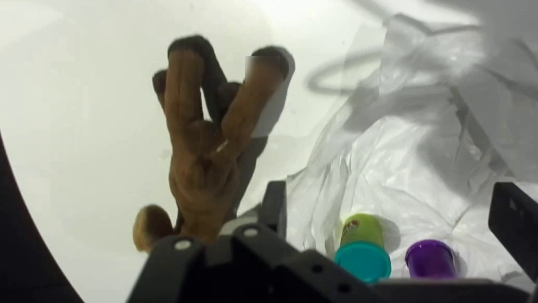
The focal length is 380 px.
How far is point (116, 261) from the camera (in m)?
0.447
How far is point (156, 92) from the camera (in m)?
0.323
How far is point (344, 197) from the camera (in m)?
0.358
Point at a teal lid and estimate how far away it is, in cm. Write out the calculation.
Pixel: (361, 257)
Edges: (340, 248), (389, 273)
Size in pixels = sqrt((389 - 340)^2 + (273 - 248)^2) = 55 px
Actual size ≈ 5.0 cm
Distance = focal length * actual size / size in pixels = 380 * 5.0 / 55 = 34.5 cm
